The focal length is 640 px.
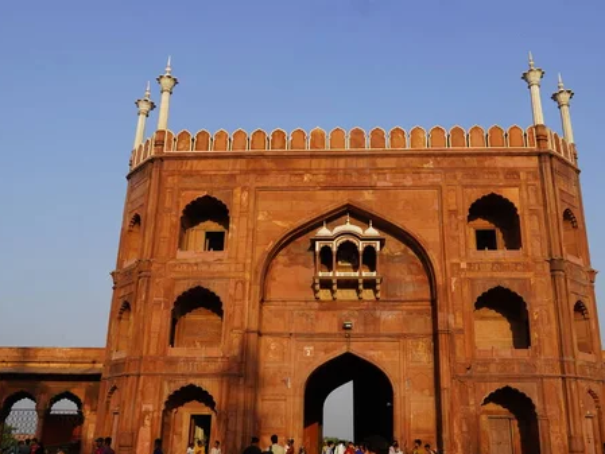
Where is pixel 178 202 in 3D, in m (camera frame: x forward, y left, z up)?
(16.14, 3.11, 0.61)

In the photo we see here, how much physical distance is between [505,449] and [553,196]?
605 centimetres

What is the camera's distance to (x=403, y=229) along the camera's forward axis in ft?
50.2

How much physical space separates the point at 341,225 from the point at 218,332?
4.02 m

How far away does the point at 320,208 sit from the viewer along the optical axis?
51.7 ft

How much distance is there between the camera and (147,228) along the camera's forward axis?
15760 mm

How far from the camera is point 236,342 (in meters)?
14.5

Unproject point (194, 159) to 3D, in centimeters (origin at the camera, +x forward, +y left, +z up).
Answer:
(1647, 277, 173)

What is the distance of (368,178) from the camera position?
626 inches

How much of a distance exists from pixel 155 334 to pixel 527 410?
8.65m

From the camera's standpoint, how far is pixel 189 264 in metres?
15.5

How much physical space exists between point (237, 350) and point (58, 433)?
23.3 feet

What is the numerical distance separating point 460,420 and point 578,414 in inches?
100

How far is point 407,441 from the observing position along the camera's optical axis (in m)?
13.9

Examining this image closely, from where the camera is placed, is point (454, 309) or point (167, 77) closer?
point (454, 309)

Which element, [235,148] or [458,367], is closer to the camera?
[458,367]

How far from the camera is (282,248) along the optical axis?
15805mm

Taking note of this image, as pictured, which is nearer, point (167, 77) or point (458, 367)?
point (458, 367)

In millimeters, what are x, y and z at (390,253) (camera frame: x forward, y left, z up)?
(15620, -2165, -666)

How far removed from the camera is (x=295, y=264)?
15711mm

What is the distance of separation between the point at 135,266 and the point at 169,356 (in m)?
2.51
